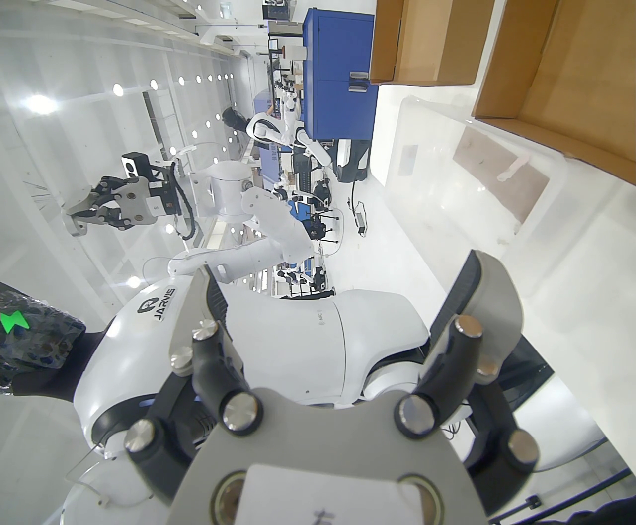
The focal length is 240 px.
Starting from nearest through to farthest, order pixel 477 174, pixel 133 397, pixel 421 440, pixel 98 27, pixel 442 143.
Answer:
pixel 421 440 < pixel 133 397 < pixel 477 174 < pixel 442 143 < pixel 98 27

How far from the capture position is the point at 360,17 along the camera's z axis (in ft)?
3.65

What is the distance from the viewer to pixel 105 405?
0.944 ft

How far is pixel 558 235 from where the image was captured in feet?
0.86

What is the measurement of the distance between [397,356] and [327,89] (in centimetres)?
130.6

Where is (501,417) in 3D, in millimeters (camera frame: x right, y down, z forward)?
(52, 50, 69)

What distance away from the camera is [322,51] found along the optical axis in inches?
45.18

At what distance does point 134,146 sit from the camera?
4360 mm

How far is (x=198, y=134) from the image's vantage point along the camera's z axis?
640.5 centimetres

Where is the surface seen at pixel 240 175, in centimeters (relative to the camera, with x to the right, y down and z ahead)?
(-15.6, -13.6, 41.5)

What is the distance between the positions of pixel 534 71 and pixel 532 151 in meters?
0.13

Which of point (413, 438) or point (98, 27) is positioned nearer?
point (413, 438)

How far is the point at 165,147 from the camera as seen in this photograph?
5215mm

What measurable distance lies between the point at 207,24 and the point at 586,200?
8.46 m

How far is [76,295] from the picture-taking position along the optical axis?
3.15m

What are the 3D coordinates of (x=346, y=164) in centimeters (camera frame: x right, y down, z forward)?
(16.1, -75.4, 206.2)

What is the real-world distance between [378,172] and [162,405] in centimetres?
75.5

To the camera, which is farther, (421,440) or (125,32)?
(125,32)

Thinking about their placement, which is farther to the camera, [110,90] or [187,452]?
[110,90]

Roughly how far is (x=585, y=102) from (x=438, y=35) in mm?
326

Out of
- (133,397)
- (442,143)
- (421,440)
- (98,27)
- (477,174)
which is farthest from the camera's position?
(98,27)

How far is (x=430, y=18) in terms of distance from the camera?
0.43 m

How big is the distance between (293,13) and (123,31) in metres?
3.48
